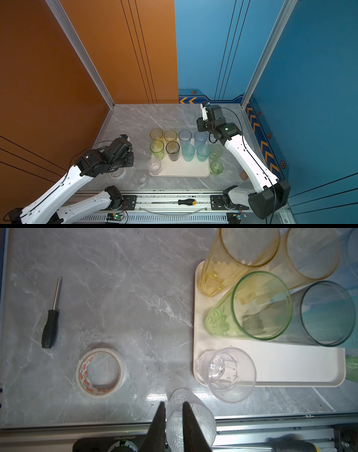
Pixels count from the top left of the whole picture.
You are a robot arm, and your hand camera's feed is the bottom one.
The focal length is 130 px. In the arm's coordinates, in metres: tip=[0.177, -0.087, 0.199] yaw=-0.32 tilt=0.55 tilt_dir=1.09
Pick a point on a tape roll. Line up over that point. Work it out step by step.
Tape roll: pixel (101, 372)
Spot straight below the gripper: (165, 369)
Error right in the image ~ -0.139 m
Error up in the image ~ -0.004 m
Image right, in the arm's axes = (cos(yaw), sin(yaw)) = (cos(-0.32), sin(-0.32)) = (0.949, -0.315)
Image up, in the arm's axes = (-sin(yaw), cos(yaw)) = (0.315, 0.949)
Move = error right * image right + error up * image up = -0.139 * (0.949, -0.315) + (-0.004) * (0.315, 0.949) = (-0.133, 0.040) m
Goal = tip + move = (0.177, -0.087) + (-0.133, 0.040) = (0.044, -0.047) m
Length of the move = sqrt((-0.133)**2 + 0.040**2) = 0.139 m
Lined up before moving (within 0.02 m)? 0.139 >= 0.02, so no
